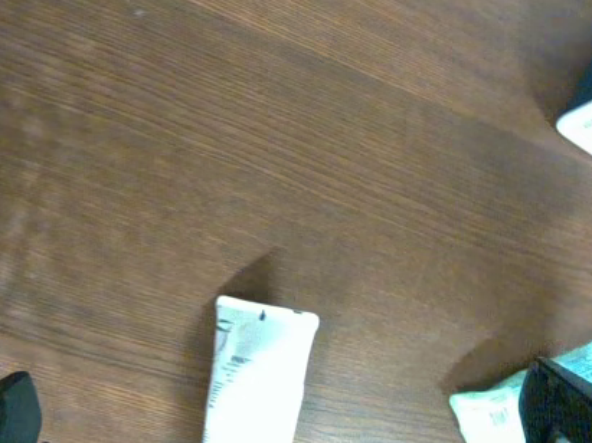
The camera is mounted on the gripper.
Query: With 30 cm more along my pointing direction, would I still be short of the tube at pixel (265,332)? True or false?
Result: false
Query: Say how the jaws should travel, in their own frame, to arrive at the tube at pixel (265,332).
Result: left 0.2 cm, down 12.9 cm and forward 18.3 cm
